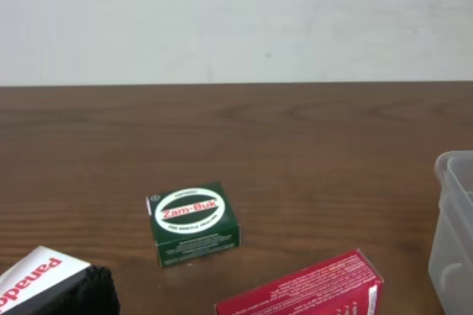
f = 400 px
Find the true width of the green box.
6.4 centimetres
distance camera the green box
32.4 centimetres
